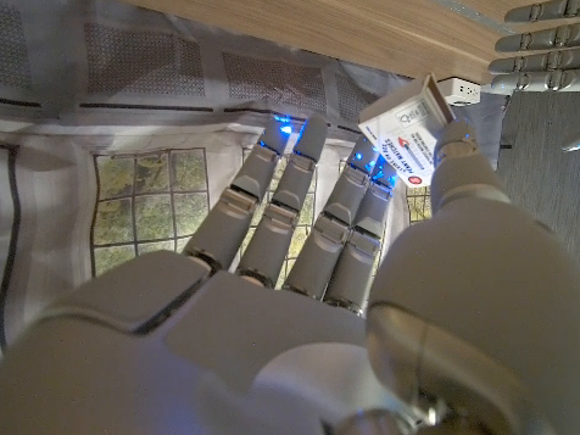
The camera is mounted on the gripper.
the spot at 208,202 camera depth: 47.9 centimetres
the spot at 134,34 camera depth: 47.9 centimetres
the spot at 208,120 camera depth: 50.0 centimetres
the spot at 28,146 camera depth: 43.8 centimetres
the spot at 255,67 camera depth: 54.0 centimetres
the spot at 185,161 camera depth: 47.6 centimetres
